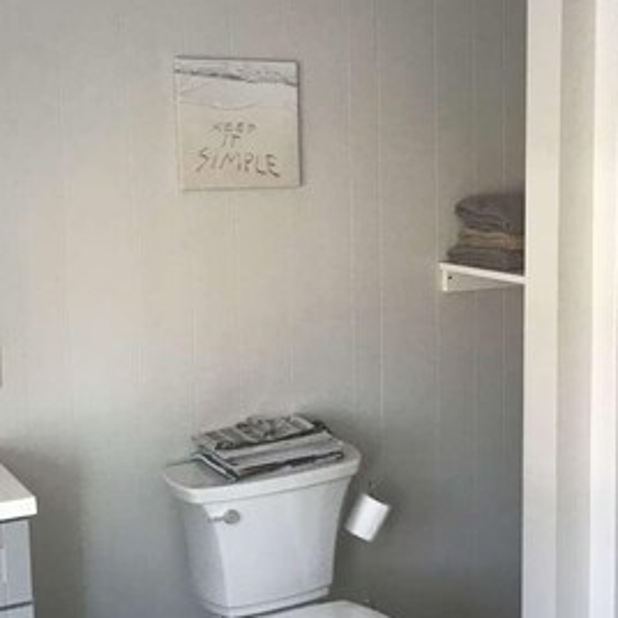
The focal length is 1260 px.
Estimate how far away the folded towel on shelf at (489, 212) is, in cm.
316.2
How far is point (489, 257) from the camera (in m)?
3.12
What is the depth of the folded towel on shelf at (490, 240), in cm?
314.5
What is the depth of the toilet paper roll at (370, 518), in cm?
301.6
